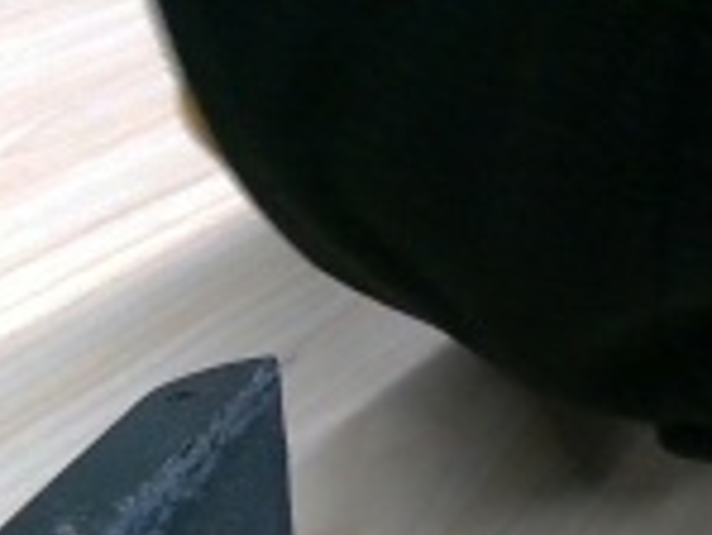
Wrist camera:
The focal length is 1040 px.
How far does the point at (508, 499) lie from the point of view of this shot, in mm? 247
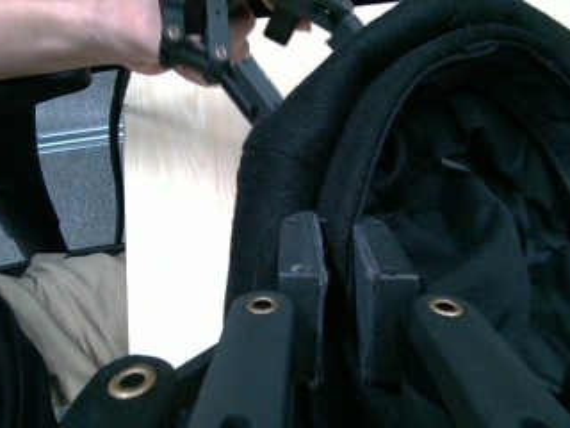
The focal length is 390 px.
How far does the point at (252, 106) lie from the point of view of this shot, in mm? 184
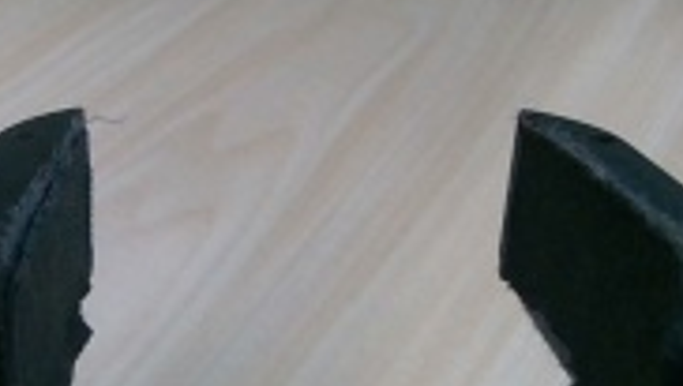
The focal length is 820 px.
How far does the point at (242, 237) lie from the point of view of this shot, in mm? 237
